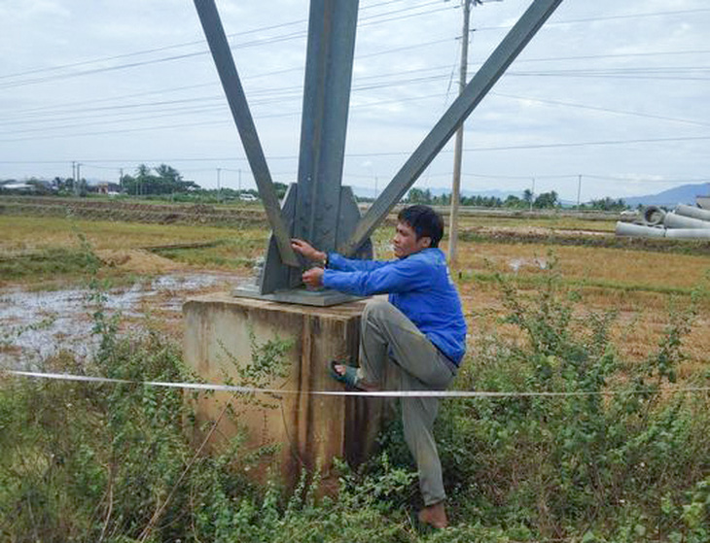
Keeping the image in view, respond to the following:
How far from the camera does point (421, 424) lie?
365cm

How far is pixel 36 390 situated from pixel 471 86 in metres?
3.24

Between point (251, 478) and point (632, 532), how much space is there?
2.14 metres

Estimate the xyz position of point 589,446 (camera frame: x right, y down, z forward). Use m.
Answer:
(1.19, 0.88, 3.48)

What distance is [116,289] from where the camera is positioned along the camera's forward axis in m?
15.0

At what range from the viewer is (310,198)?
4453mm

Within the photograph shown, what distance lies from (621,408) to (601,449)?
0.25 metres

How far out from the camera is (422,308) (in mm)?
3729

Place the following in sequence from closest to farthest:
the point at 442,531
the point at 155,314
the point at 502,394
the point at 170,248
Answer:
the point at 442,531 → the point at 502,394 → the point at 155,314 → the point at 170,248

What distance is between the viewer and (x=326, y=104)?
14.0ft

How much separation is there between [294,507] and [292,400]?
625 mm

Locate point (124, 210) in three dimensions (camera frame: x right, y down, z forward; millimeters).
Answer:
(-15201, -4032, 45406)

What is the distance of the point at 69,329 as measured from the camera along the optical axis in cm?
1003

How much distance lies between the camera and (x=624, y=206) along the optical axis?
64.9m

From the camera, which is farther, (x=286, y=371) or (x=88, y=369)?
(x=88, y=369)

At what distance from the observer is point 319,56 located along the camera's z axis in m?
4.16

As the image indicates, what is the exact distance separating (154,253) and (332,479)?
1947 centimetres

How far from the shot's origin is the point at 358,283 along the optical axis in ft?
12.0

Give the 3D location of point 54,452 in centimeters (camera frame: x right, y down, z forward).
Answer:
(-143, 86, 328)

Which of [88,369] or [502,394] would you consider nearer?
[502,394]

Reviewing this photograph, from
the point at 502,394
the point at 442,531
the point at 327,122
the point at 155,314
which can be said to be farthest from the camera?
the point at 155,314

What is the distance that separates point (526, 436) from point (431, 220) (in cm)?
128

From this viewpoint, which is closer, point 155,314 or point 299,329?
point 299,329
